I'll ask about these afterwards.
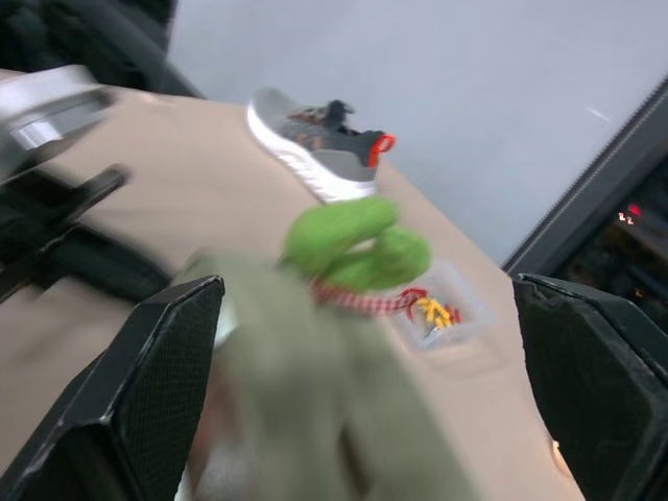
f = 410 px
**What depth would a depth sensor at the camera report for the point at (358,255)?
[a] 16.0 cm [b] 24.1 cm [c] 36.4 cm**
[b] 24.1 cm

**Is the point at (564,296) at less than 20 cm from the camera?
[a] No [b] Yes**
[b] Yes

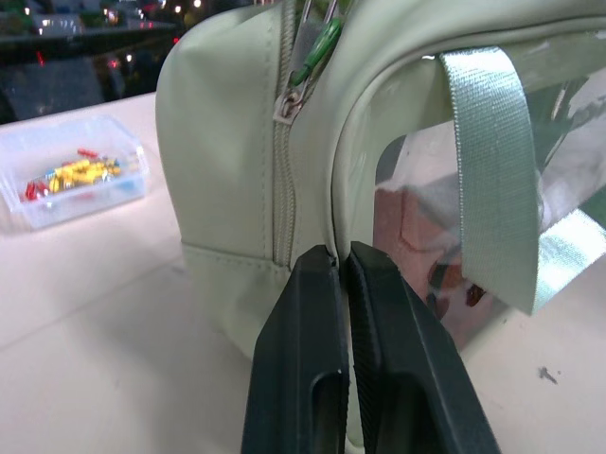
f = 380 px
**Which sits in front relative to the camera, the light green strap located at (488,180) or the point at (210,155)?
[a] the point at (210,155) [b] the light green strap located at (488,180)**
[b] the light green strap located at (488,180)

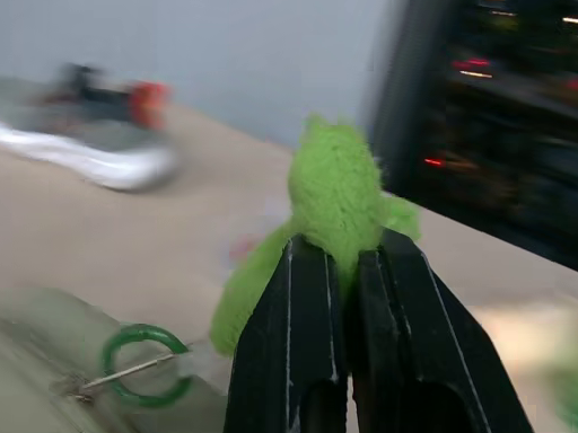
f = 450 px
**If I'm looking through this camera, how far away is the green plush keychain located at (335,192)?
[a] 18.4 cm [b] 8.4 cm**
[b] 8.4 cm

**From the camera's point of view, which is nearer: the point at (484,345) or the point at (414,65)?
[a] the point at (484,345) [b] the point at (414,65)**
[a] the point at (484,345)

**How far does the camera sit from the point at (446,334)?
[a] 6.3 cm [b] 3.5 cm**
[a] 6.3 cm

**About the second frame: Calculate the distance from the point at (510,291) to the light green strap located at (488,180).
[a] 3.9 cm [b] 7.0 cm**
[a] 3.9 cm

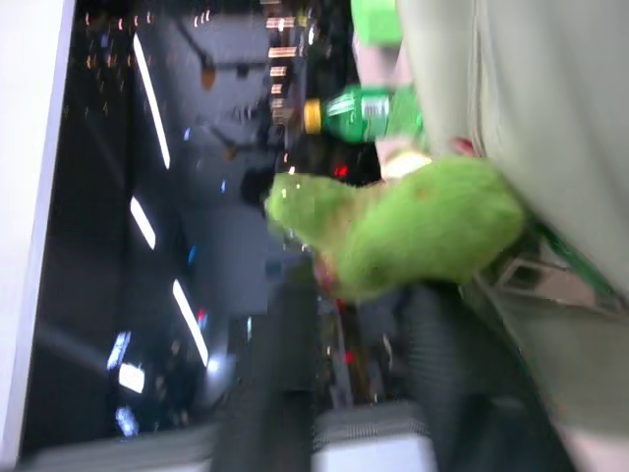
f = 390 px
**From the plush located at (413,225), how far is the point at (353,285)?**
1.8 cm

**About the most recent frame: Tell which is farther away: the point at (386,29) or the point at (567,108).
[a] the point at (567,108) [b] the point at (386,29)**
[b] the point at (386,29)

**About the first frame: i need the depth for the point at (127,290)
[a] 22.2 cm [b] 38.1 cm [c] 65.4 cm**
[a] 22.2 cm

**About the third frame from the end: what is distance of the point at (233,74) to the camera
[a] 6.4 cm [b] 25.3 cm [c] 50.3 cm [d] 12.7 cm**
[d] 12.7 cm

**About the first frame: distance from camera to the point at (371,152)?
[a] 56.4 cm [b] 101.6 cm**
[a] 56.4 cm

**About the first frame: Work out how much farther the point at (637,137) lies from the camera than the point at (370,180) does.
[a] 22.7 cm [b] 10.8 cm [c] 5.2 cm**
[b] 10.8 cm

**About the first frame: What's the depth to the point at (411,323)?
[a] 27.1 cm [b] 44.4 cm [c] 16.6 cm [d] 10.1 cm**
[b] 44.4 cm

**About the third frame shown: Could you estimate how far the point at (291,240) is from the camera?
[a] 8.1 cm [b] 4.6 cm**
[a] 8.1 cm

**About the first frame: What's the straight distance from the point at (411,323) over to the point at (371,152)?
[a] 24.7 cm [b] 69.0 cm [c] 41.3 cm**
[a] 24.7 cm

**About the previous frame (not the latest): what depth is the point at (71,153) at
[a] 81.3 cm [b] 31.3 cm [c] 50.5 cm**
[c] 50.5 cm

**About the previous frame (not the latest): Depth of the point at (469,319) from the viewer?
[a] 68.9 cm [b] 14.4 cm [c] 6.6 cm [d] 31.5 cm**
[c] 6.6 cm

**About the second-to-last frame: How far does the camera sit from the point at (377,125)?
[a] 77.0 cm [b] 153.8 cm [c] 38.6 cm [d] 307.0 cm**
[a] 77.0 cm

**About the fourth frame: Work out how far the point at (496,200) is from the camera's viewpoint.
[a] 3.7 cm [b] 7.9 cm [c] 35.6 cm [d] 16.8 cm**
[b] 7.9 cm

